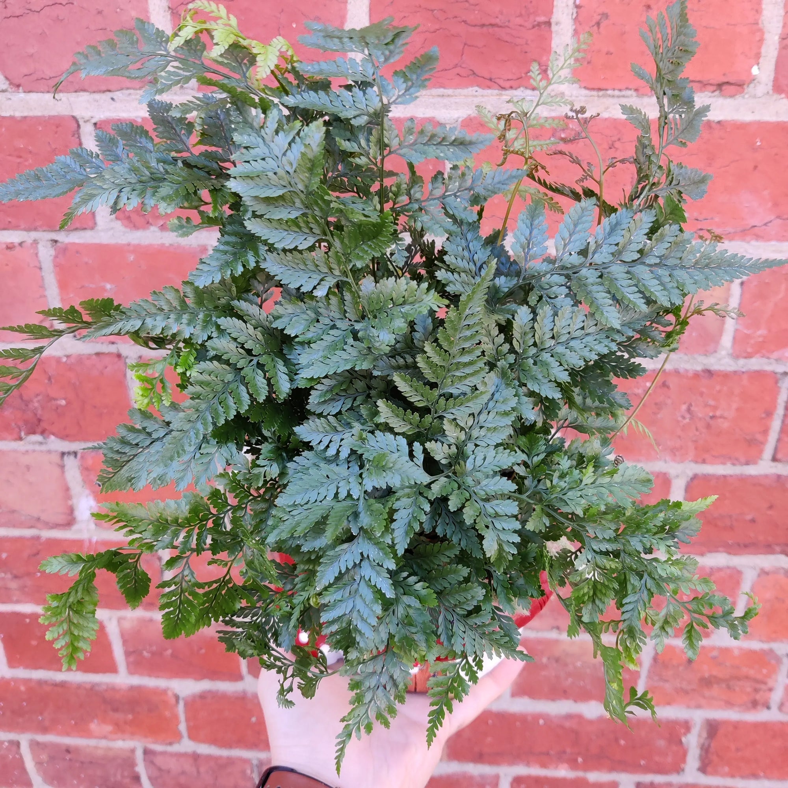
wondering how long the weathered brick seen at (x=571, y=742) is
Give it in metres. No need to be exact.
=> 0.21
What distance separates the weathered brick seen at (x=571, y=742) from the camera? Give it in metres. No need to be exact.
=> 0.76
